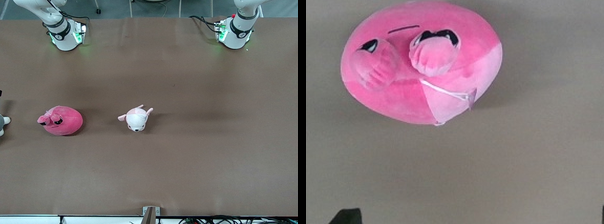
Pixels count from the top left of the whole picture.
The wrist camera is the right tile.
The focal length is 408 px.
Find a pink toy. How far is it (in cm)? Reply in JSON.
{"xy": [421, 77], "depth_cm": 41.9}
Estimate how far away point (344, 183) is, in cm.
61.4
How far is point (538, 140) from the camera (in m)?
0.595
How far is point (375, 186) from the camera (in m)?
0.615
